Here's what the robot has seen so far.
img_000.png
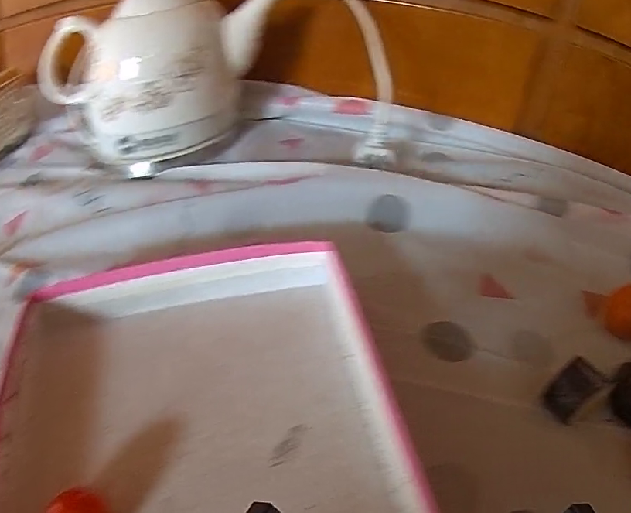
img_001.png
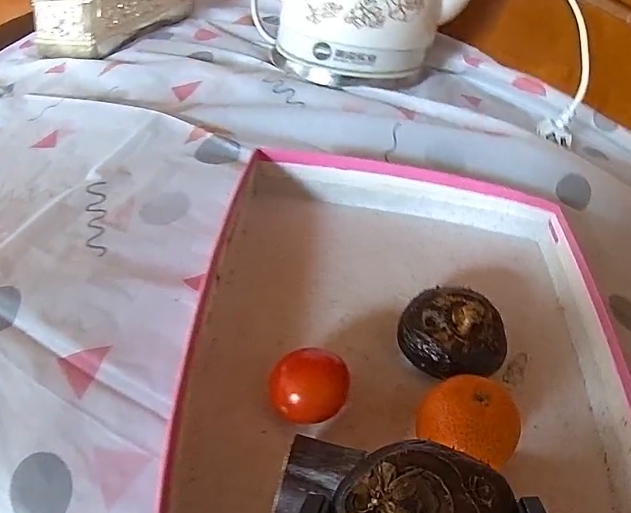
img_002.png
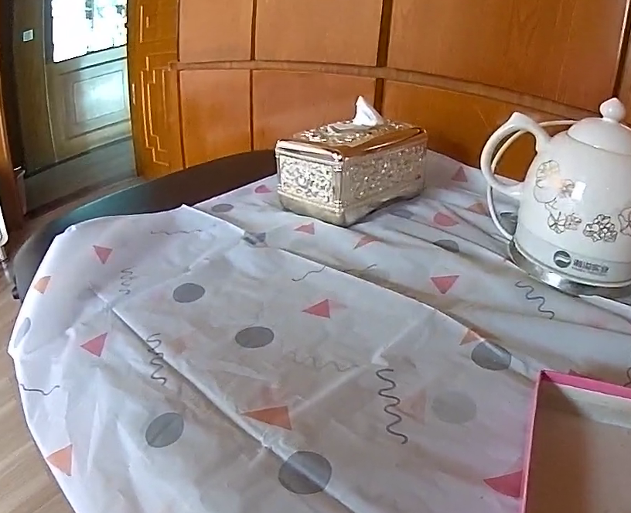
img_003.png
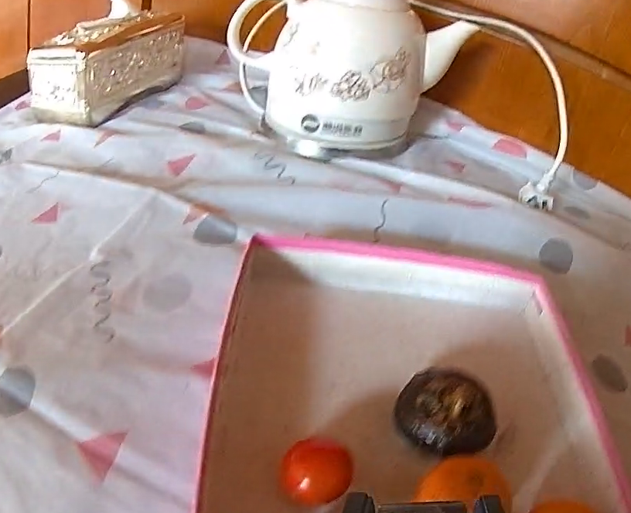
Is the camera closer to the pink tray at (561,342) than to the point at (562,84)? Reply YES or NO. YES
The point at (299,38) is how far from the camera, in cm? 40.5 centimetres
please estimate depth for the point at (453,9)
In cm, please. 47.4 centimetres
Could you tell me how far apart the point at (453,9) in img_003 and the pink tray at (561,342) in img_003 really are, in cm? 40.7 centimetres
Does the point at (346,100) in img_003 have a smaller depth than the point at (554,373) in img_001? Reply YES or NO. NO
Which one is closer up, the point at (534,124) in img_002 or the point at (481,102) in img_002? The point at (534,124) in img_002
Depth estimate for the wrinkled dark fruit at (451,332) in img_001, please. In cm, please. 18.7 centimetres
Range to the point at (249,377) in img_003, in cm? 22.9 centimetres
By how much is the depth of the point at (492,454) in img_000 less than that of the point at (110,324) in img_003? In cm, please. 5.5 centimetres
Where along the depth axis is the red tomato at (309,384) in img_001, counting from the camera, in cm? 16.4 centimetres
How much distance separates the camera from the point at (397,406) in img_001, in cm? 18.5 centimetres
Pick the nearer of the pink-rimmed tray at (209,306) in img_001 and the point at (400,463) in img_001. The point at (400,463) in img_001
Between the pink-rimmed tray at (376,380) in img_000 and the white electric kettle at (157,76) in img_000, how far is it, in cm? 31.7 centimetres
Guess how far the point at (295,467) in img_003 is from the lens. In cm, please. 17.1 centimetres
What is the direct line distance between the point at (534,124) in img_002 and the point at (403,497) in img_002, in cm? 38.5 centimetres
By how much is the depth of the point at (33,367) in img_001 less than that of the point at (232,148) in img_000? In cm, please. 26.9 centimetres
